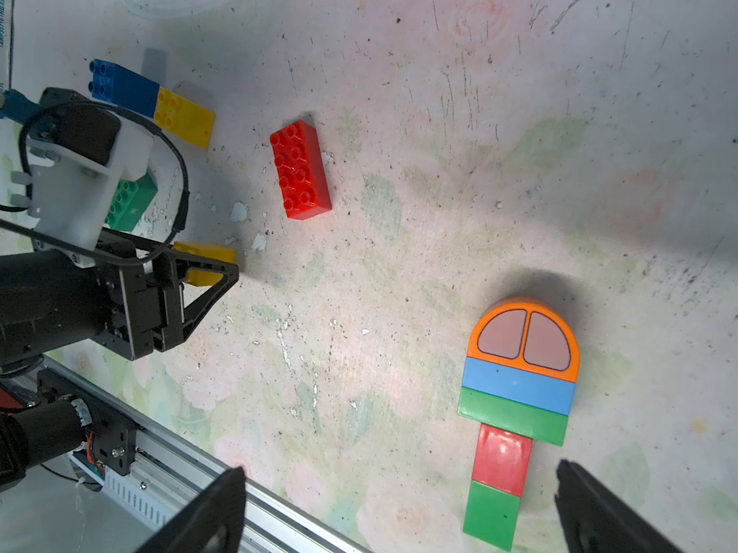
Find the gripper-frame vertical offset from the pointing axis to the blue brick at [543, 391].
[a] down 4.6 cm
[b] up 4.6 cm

[a] down 4.6 cm

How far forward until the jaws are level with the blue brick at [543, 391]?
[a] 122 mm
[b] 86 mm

[b] 86 mm

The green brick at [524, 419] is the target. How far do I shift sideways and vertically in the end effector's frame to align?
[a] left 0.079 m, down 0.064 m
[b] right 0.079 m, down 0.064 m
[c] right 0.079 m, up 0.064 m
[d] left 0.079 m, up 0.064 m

[b] right 0.079 m, down 0.064 m

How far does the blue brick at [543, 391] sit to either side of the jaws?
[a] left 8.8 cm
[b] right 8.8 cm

[b] right 8.8 cm

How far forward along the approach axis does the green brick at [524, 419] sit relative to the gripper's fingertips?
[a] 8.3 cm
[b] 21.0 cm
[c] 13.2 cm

[a] 8.3 cm

